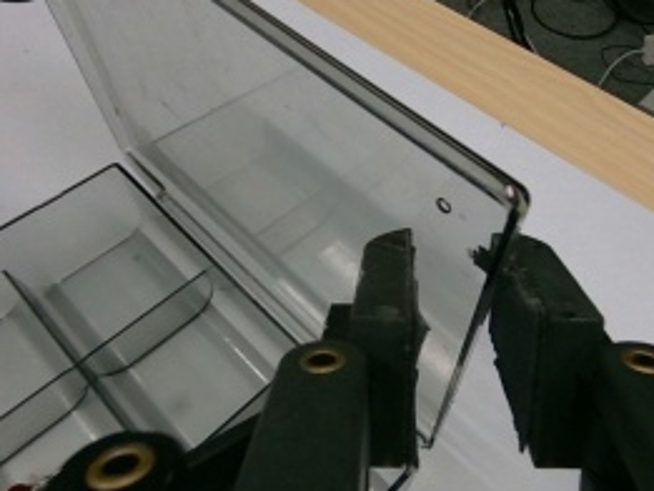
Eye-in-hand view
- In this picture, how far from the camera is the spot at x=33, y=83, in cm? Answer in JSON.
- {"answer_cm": 35.5}
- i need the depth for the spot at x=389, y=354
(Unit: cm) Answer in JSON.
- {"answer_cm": 7.5}
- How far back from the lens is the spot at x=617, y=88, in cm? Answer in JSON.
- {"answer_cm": 124.0}
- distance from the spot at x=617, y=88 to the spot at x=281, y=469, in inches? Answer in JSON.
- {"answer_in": 56.8}
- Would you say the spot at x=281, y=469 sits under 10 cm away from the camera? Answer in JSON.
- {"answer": true}
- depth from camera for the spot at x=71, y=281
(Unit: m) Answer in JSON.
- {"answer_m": 0.273}
